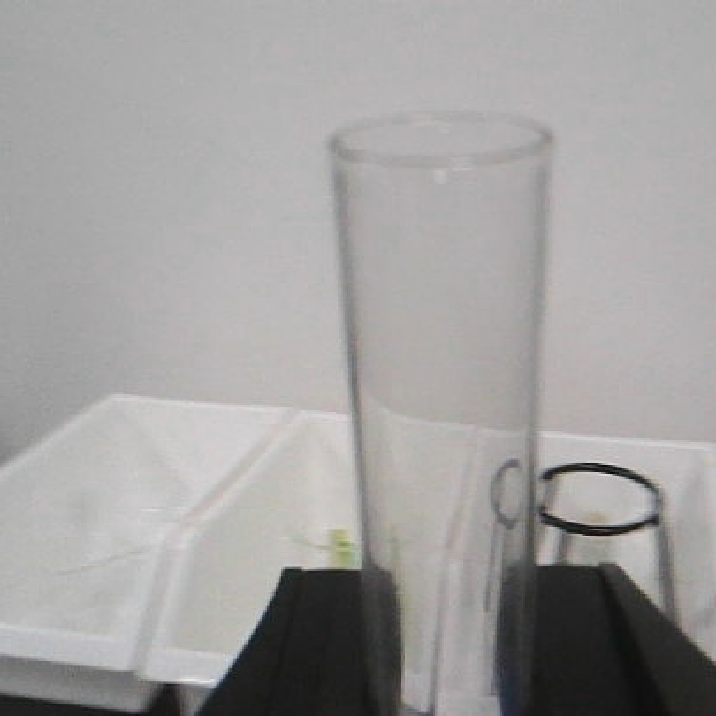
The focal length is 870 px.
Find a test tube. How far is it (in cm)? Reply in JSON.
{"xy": [439, 354], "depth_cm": 9.0}
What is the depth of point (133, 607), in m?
0.492
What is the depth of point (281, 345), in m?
0.709
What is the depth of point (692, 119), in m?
0.591
